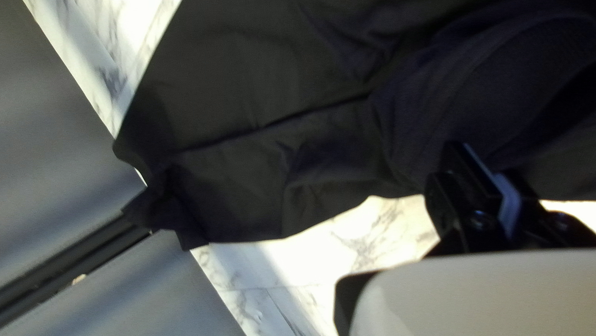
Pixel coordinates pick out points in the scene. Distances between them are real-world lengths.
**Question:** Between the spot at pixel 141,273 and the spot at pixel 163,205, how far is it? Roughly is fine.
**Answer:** Approximately 169 mm.

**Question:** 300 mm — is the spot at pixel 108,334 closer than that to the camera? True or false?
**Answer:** False.

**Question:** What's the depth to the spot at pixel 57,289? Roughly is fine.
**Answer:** Approximately 530 mm.

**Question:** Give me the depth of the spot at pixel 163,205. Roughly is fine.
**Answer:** Approximately 487 mm.

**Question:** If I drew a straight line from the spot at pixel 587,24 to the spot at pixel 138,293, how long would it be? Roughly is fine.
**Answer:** Approximately 609 mm.

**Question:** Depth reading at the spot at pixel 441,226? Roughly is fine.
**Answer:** Approximately 129 mm.

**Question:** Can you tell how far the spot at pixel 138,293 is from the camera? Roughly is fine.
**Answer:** Approximately 584 mm.

